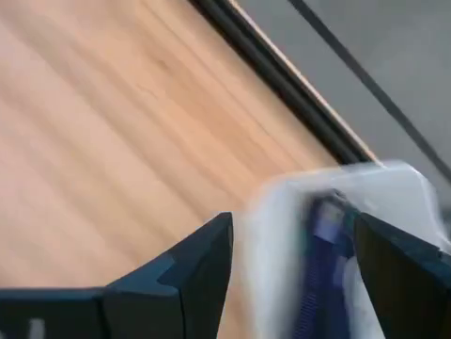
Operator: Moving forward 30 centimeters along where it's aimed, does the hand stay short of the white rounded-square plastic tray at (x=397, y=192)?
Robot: No.
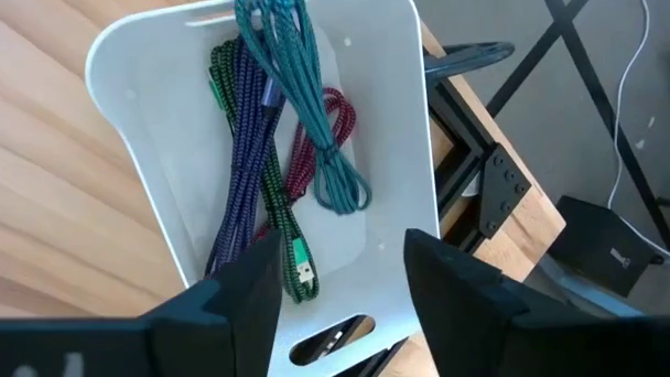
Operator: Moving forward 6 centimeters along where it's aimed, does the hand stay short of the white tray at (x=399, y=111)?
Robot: Yes.
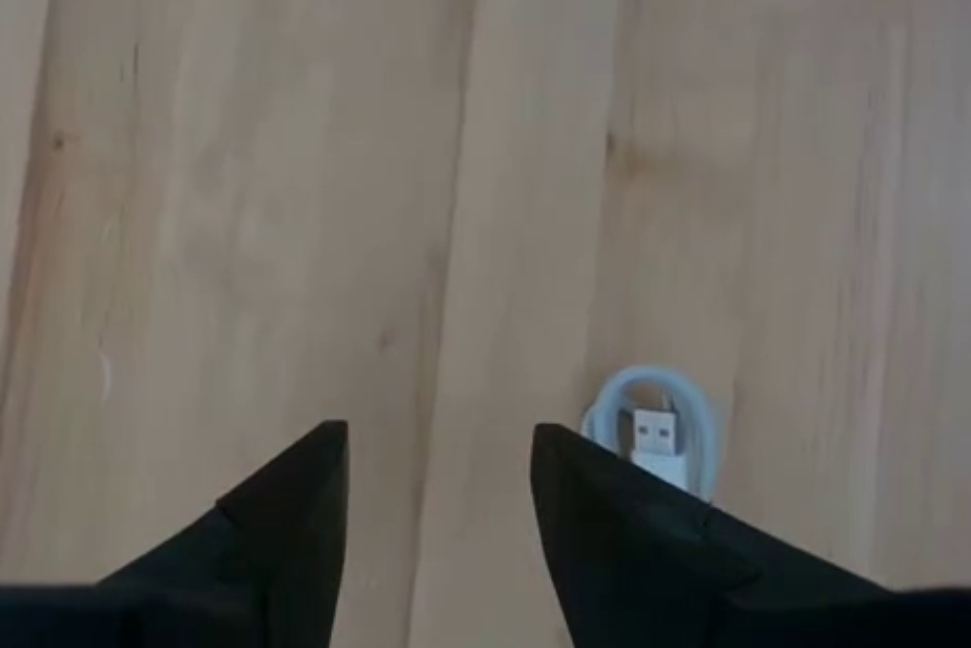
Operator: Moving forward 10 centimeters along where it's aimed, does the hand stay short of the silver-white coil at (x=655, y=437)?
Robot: No.
